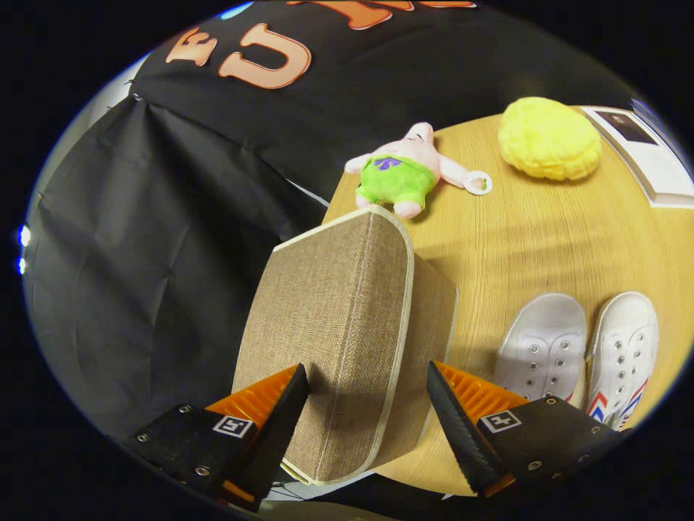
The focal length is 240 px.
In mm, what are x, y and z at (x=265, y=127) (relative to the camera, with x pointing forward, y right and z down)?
(699, -306, -553)

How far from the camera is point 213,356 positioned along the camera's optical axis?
26.81 inches

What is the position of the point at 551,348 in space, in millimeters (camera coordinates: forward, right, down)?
(180, 236, 116)

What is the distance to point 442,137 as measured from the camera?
19.24 inches

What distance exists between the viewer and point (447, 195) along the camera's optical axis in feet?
1.303

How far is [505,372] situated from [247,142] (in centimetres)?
107.1

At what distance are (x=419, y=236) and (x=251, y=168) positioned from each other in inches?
29.45

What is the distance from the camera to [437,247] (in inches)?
14.97

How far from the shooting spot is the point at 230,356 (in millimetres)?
716

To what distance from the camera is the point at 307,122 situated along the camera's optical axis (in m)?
0.666

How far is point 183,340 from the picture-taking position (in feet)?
2.095

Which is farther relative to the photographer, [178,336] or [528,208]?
[178,336]

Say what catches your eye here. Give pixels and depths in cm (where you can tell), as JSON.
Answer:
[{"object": "yellow knobbly cushion", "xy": [549, 139]}, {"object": "round wooden bench", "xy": [533, 231], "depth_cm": 26.0}, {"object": "closed beige woven-fabric storage box", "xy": [337, 340]}]

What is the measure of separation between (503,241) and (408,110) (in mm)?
522

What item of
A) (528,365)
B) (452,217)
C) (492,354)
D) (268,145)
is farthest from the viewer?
(268,145)

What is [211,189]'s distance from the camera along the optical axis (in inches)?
30.11

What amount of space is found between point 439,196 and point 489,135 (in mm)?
222

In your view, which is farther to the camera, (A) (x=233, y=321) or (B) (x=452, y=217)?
(A) (x=233, y=321)
